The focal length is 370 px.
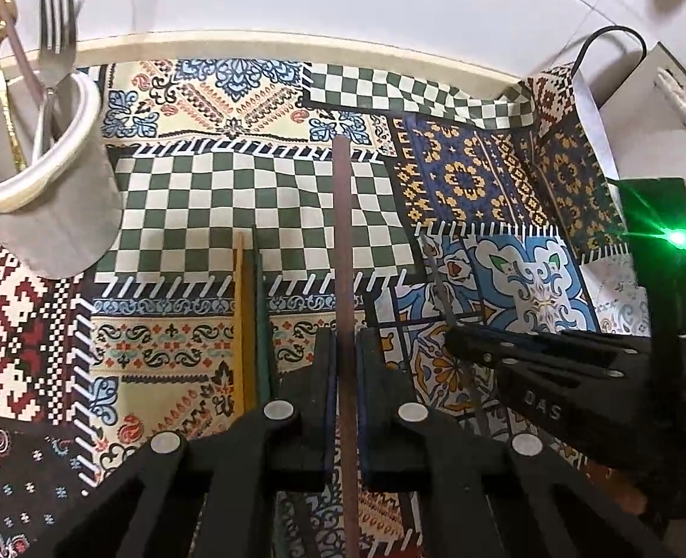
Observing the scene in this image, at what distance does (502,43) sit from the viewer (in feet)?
0.98

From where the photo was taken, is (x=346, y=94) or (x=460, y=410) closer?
(x=460, y=410)

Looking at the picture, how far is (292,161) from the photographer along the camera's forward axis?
0.836 ft

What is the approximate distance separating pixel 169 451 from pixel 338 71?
1.021ft

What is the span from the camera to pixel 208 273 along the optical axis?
0.673 feet

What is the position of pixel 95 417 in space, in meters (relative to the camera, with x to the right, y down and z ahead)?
(-0.131, 0.077, 0.154)

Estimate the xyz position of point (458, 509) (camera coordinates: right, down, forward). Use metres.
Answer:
(0.020, 0.041, 0.053)

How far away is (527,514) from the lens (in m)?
0.05

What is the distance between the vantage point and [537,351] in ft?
0.59

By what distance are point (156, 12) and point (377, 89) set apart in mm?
208

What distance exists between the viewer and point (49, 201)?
0.394 feet

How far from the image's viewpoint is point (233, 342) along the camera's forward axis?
0.637 feet

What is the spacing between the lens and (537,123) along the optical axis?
305 mm

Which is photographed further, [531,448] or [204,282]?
[204,282]

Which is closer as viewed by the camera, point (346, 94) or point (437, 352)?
point (437, 352)

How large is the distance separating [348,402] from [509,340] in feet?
0.37

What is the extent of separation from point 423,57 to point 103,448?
396 mm
